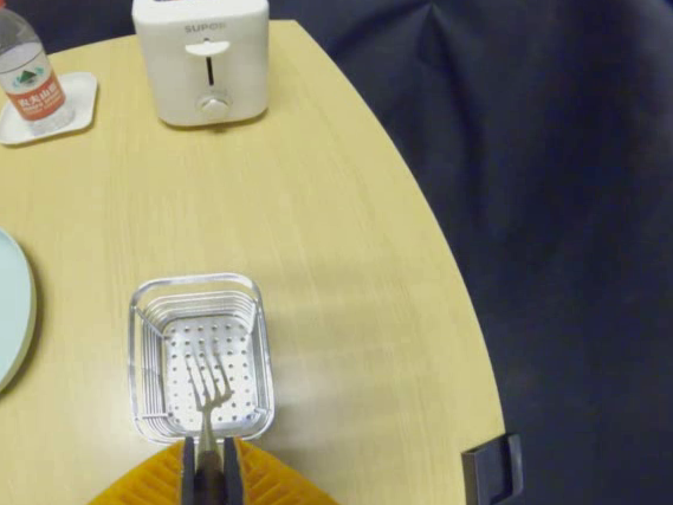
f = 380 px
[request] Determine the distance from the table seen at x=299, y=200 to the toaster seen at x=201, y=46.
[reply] 19cm
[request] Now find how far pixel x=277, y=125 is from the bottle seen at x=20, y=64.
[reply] 30cm
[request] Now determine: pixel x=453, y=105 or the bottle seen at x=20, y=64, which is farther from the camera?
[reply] Pixel x=453, y=105
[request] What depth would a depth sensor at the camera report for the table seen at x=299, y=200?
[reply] 37cm
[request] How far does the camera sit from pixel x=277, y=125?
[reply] 41cm
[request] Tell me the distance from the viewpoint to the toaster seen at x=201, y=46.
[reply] 27cm
